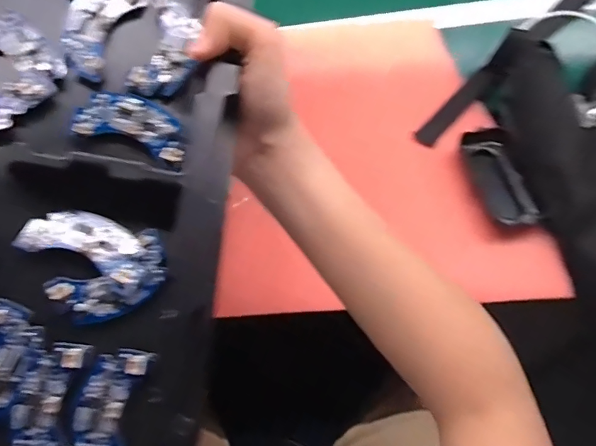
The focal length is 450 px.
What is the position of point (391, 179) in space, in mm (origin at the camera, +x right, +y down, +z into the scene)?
(97, -46, 508)

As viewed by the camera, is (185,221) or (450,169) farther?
(450,169)

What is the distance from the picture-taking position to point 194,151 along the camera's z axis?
0.802 feet

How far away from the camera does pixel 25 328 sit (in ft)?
0.701

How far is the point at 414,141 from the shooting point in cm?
52.6

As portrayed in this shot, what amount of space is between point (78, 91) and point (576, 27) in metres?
0.587

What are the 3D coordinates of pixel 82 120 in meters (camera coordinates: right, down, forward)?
(-0.120, -0.057, 0.236)

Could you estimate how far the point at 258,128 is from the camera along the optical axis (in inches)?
10.61

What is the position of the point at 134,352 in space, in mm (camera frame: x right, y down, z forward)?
(-88, 70, 228)

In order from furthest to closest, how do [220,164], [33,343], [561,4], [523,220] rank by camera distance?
1. [561,4]
2. [523,220]
3. [220,164]
4. [33,343]

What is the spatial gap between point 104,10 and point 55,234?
0.133m

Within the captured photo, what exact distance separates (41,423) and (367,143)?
1.403 ft

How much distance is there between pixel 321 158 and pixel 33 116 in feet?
0.568

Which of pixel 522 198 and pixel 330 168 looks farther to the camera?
pixel 522 198

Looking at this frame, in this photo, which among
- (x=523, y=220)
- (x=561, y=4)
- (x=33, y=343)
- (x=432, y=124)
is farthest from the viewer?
(x=561, y=4)

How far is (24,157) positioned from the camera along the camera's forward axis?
0.689 ft

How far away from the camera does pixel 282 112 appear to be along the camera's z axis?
27.0cm

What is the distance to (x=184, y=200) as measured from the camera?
0.236 metres

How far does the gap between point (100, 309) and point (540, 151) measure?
1.431ft

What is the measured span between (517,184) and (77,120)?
16.33 inches

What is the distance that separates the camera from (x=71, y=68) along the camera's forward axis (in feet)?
0.789

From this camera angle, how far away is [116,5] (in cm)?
25.2

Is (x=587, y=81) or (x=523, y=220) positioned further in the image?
(x=587, y=81)
